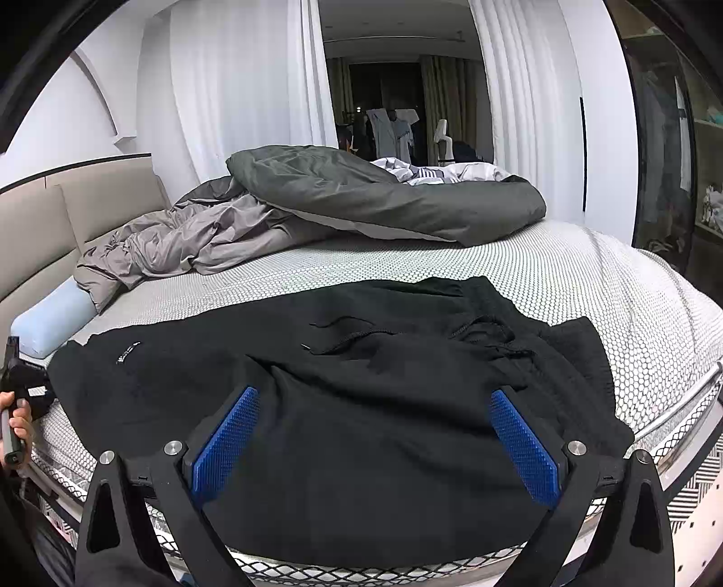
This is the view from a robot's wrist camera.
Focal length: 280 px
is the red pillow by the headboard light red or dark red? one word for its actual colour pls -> Blue
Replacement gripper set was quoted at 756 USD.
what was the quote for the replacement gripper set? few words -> 756 USD
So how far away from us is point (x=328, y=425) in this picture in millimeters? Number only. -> 180
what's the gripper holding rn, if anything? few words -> Nothing, jaws are open
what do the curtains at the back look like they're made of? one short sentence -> They look like they're made of fabric.
